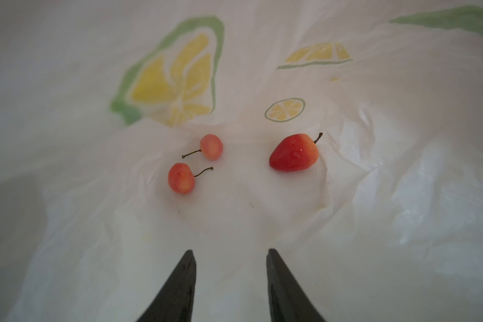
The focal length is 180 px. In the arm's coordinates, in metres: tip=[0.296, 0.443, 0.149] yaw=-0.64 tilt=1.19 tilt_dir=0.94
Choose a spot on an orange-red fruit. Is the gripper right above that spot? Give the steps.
Orange-red fruit: pixel (294, 156)
Going straight down, the gripper lands at: (231, 294)
Gap right in the picture ≈ 0.095 m
Gap up in the picture ≈ 0.153 m
Picture right, in the arm's axes = (cos(yaw), sin(yaw)) = (cos(-0.64), sin(-0.64)) = (0.802, -0.597)
Picture up, in the arm's axes = (-sin(yaw), cos(yaw)) = (0.597, 0.802)
Move = gap right * picture right + gap up * picture up = 0.095 * (0.802, -0.597) + 0.153 * (0.597, 0.802) = (0.168, 0.066) m
Goal = tip + move = (0.296, 0.443) + (0.168, 0.066) = (0.464, 0.509) m
Distance to move = sqrt(0.168^2 + 0.066^2) = 0.180 m
Lined up (within 0.02 m)? 0.180 >= 0.02, so no
